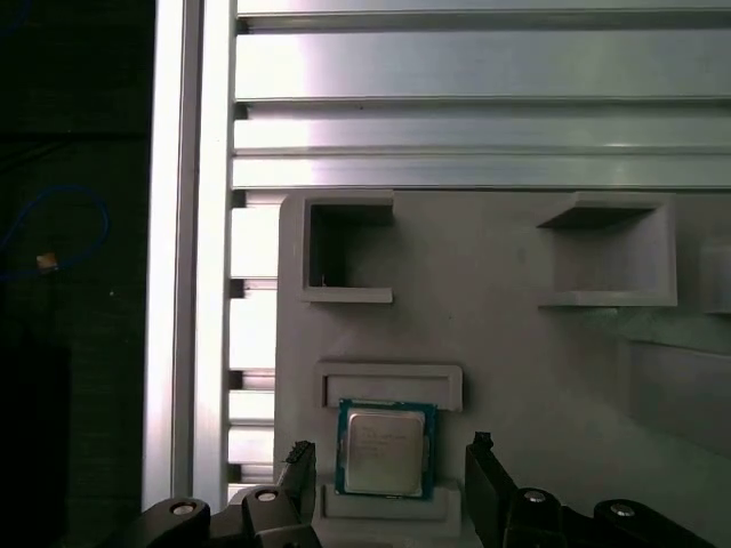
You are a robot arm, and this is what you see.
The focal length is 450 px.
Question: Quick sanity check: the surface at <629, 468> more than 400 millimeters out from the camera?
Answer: No.

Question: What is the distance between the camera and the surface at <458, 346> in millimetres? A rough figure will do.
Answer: Roughly 188 millimeters.

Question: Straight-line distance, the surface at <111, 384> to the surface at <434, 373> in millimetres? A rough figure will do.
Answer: Roughly 1109 millimeters.

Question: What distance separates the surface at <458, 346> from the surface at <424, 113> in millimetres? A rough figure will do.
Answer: Roughly 104 millimeters.

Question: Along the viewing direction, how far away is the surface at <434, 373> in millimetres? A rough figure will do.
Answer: Roughly 177 millimeters.

